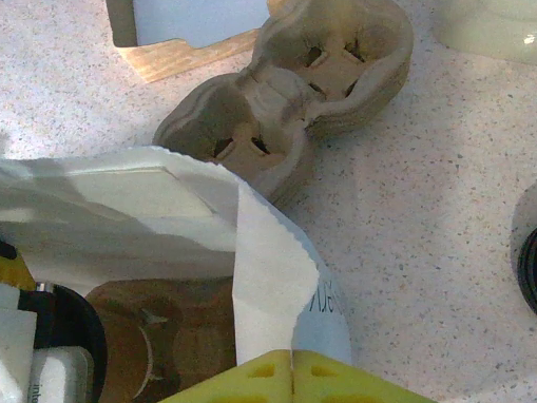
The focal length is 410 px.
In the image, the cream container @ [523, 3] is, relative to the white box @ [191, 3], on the right.
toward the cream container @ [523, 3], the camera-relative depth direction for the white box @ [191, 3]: closer
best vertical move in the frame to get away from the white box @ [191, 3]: down
